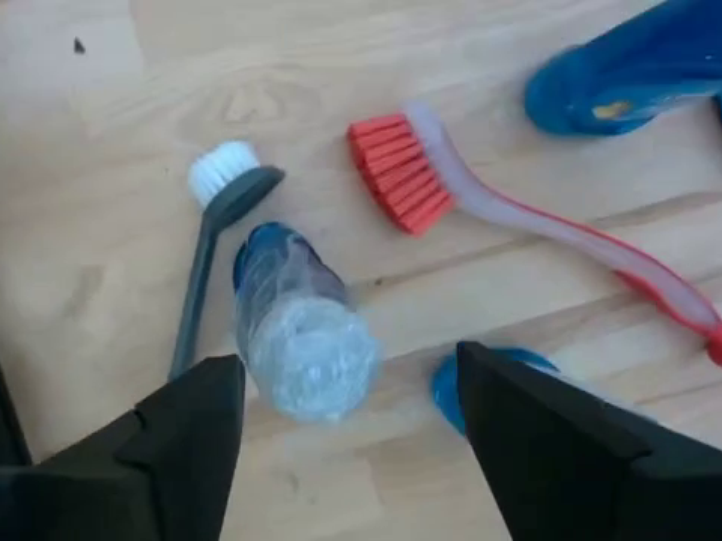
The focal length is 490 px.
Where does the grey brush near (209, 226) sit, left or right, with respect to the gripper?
left

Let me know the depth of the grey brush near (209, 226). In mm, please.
256

